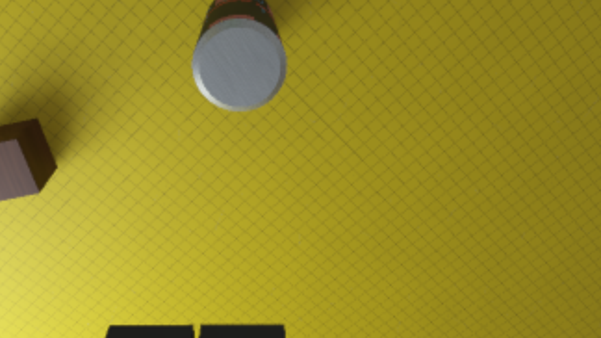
Is the spot at pixel x=121, y=168 in excess of 0.67 m from the lens? Reply YES or NO. -> NO.
How far back from the lens is the can at x=240, y=52 in m? Leave out the unit. -> 0.291
Guess how far the block at x=8, y=160 is from the lens. Report lengths in m. Leave out the unit. -> 0.393
How far off is the spot at pixel x=516, y=162 from the can at x=240, y=52 in m? Leave out the unit. -> 0.308
